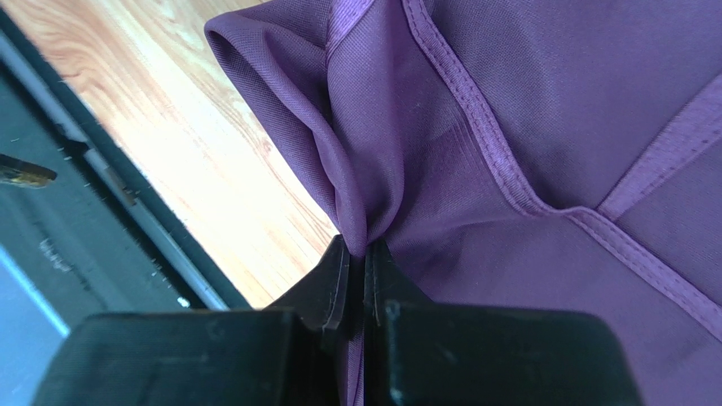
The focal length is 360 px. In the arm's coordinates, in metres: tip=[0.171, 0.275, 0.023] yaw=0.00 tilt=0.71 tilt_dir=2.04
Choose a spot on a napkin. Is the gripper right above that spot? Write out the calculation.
Napkin: pixel (551, 110)
Spot straight below the gripper: (365, 233)
Gap right in the image: about 0.067 m
Gap up in the image: about 0.053 m
Image right, in the arm's axes = (cos(yaw), sin(yaw)) = (cos(0.00), sin(0.00)) = (1.000, 0.000)
Image up, in the arm's axes = (-sin(yaw), cos(yaw)) = (0.000, 1.000)
Move = gap right * image right + gap up * image up = 0.067 * (1.000, 0.000) + 0.053 * (0.000, 1.000) = (0.067, 0.053) m
Goal = tip + move = (0.171, 0.275) + (0.067, 0.053) = (0.238, 0.328) m
Distance to move = sqrt(0.067^2 + 0.053^2) = 0.085 m
Lined up (within 0.02 m)? 0.085 >= 0.02, so no
